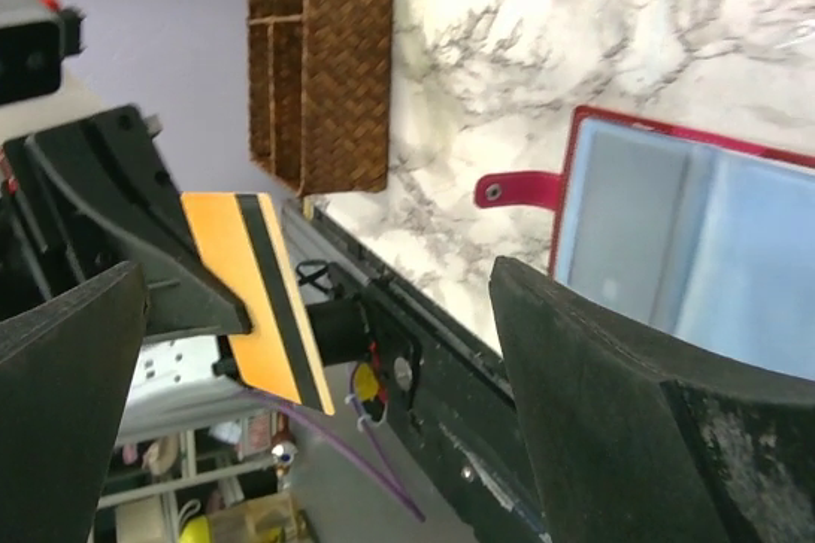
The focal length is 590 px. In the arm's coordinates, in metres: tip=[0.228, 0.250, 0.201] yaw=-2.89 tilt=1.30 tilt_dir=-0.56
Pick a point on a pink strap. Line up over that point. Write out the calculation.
Pink strap: at (538, 190)
Spot straight below the gripper: (768, 225)
Error right in the image ≈ -0.129 m
Error up in the image ≈ 0.002 m
Image right, in the arm's axes = (cos(yaw), sin(yaw)) = (cos(-2.89), sin(-2.89)) = (-0.969, -0.249)
Image up, in the arm's axes = (-sin(yaw), cos(yaw)) = (0.249, -0.969)
Move = error right · image right + error up · image up = -0.129 · (-0.969, -0.249) + 0.002 · (0.249, -0.969) = (0.125, 0.030) m
Goal = tip + move = (0.228, 0.250) + (0.125, 0.030) = (0.353, 0.280) m
Distance to move = √(0.125² + 0.030²) = 0.129 m
Lined up to begin with (within 0.02 m)? 0.129 ≥ 0.02, so no
